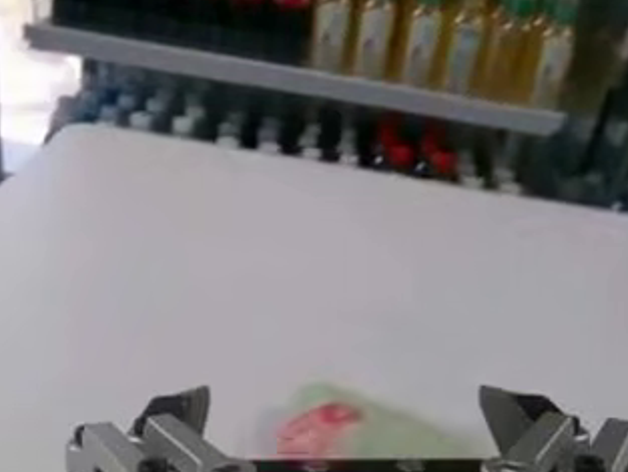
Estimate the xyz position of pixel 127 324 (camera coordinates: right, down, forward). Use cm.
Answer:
(-10.1, 4.8, 35.6)

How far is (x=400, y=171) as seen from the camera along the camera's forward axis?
1.139 meters

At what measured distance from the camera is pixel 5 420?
287 millimetres

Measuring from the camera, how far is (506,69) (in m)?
1.082

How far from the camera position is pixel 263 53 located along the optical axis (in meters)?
1.075

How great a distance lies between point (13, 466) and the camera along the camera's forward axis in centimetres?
26.8

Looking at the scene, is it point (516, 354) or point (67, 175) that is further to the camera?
point (67, 175)

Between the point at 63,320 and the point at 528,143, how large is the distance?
1.084m

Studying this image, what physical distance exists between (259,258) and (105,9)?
797 millimetres

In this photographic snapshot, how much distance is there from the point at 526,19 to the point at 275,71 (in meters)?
0.406

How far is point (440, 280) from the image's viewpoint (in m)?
0.449

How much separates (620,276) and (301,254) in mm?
244

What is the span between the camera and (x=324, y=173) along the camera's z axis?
565 mm

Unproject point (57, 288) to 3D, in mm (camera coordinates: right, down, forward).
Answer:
(-145, 29, 371)

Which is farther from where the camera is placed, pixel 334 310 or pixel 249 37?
pixel 249 37

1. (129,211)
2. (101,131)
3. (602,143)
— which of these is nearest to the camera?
(129,211)

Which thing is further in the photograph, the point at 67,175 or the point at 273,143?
the point at 273,143

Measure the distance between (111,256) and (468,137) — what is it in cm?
101.6

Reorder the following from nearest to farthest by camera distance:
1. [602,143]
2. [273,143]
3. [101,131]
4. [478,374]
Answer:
[478,374] → [101,131] → [602,143] → [273,143]

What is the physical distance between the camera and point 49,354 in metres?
0.326

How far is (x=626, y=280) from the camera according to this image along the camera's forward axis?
49.2cm

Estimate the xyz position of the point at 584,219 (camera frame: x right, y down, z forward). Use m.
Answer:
(0.233, -0.014, 0.569)

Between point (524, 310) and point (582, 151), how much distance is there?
69.2cm
